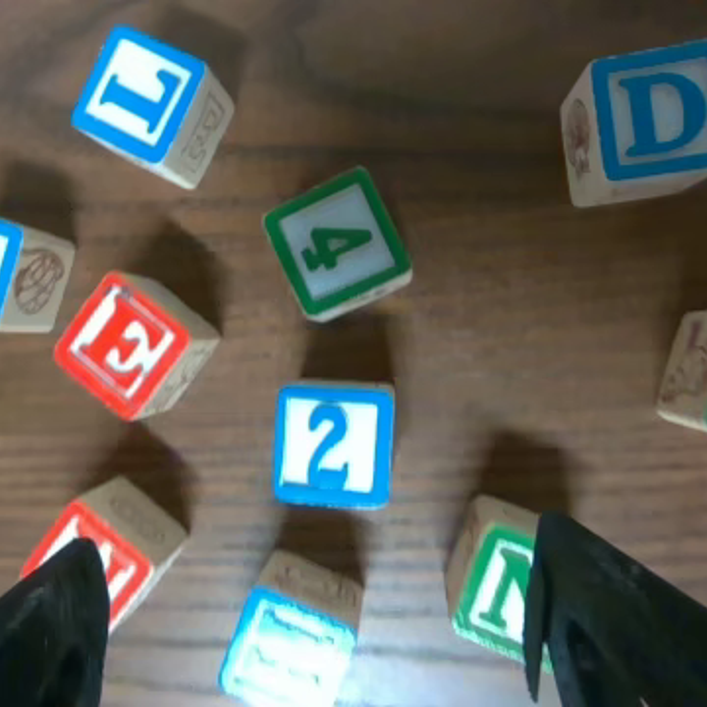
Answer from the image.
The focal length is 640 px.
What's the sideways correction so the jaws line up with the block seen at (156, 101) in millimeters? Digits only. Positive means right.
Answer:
-39
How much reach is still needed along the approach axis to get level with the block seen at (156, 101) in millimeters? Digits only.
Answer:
110
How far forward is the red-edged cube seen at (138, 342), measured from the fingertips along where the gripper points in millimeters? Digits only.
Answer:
84
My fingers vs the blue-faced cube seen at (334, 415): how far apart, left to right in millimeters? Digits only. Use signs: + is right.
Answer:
8
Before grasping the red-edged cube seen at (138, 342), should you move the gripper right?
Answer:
no
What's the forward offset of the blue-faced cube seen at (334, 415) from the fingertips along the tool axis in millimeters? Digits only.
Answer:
69
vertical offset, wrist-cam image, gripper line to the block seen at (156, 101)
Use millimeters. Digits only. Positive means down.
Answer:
-61
